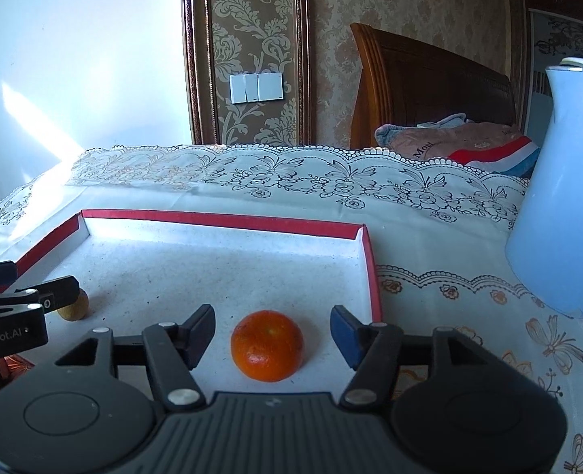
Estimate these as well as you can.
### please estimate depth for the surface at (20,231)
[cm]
I'd estimate 31.3 cm.

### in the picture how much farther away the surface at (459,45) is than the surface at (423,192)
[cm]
90.8 cm.

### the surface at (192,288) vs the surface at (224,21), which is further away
I'd go with the surface at (224,21).

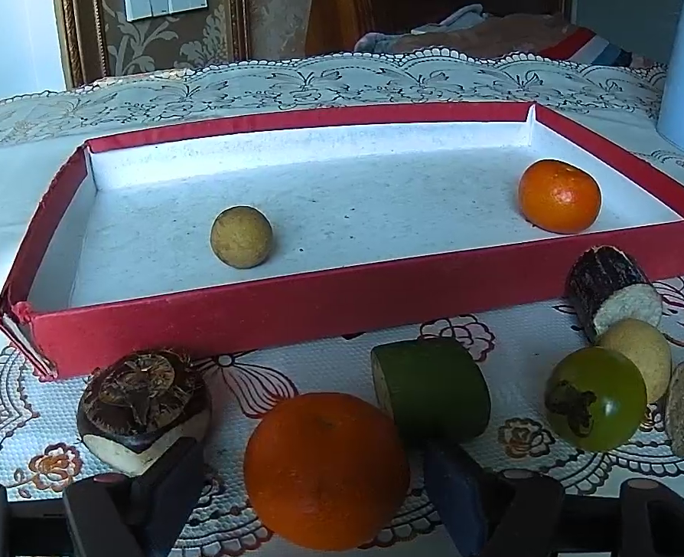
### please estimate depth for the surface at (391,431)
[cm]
I'd estimate 13.8 cm.

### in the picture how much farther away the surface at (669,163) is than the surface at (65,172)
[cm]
11.8 cm.

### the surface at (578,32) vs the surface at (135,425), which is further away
I'd go with the surface at (578,32).

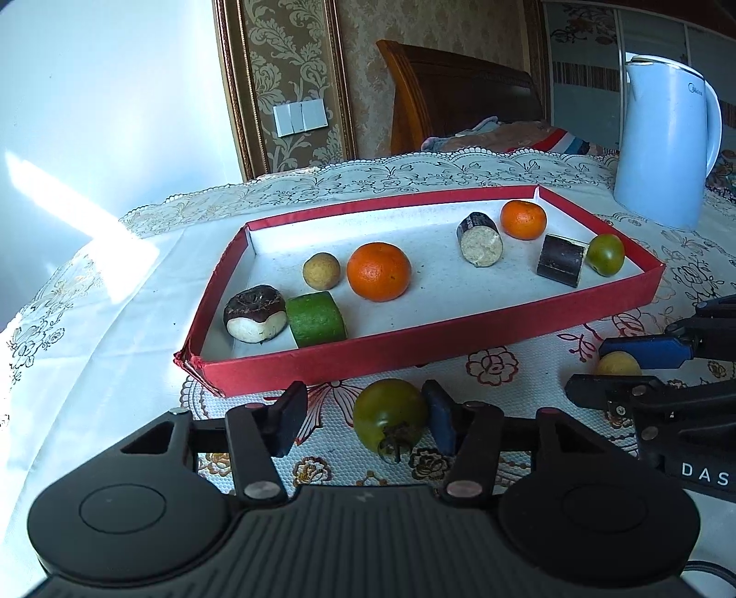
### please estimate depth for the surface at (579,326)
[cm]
I'd estimate 19.6 cm.

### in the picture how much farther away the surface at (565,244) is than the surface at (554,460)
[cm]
15.2 cm.

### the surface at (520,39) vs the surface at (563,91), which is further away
I'd go with the surface at (563,91).

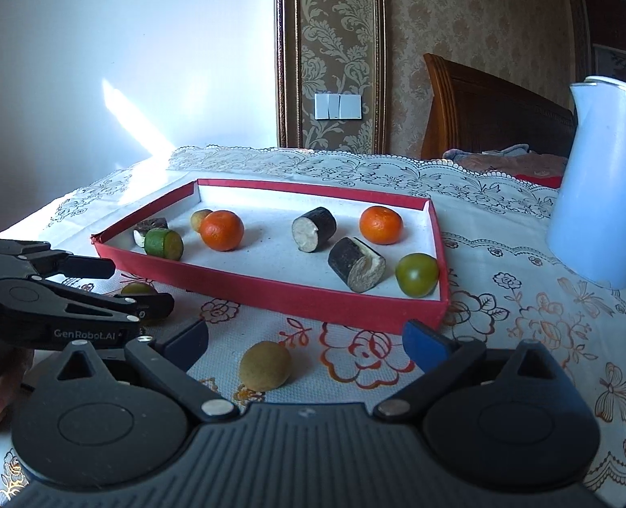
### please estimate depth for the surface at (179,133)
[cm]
I'd estimate 86.3 cm.

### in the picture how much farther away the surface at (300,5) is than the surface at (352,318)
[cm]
51.7 cm.

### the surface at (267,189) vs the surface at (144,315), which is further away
I'd go with the surface at (267,189).

